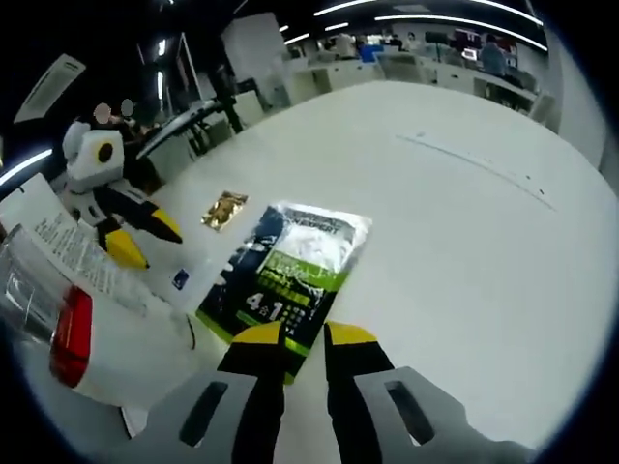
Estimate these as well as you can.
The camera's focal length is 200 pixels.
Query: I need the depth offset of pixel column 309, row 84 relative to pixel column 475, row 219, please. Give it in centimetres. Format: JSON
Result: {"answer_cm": 261.6}
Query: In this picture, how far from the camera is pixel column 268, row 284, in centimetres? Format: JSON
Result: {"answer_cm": 17.1}
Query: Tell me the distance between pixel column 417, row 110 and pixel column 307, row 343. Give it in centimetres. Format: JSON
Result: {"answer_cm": 49.6}
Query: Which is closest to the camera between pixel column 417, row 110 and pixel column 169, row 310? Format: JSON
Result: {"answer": "pixel column 169, row 310"}
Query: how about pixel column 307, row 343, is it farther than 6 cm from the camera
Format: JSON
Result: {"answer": true}
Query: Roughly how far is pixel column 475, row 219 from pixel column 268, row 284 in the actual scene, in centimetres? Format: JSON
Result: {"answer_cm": 20.9}
